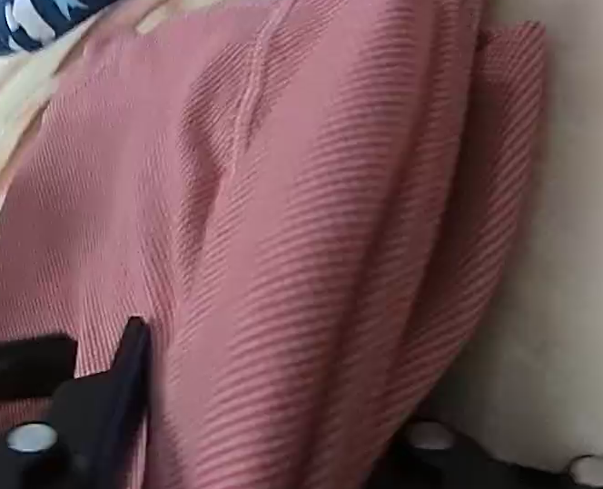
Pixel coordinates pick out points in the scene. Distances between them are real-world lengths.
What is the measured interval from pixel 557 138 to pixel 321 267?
1.89 inches

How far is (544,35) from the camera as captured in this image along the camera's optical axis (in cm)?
9.7

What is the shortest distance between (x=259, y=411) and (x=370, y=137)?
0.044 meters

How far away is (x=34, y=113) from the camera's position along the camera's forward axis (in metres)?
0.327

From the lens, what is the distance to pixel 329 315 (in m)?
0.078

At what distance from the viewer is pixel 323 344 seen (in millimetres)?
78

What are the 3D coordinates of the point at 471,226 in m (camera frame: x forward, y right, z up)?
(0.090, 0.029, 0.003)

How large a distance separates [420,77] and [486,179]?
2.1 cm

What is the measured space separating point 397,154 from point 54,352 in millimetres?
113

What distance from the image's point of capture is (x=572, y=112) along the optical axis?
0.290 ft

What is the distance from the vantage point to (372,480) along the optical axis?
3.13 inches

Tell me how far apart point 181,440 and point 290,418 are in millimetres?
20

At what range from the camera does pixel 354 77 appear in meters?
0.090

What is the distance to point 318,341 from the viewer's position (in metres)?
0.077

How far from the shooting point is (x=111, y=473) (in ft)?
0.250

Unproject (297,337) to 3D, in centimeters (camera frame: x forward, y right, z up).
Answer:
(7.7, 0.0, -1.3)

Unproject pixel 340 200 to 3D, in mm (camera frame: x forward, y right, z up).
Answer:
(82, 6, 6)
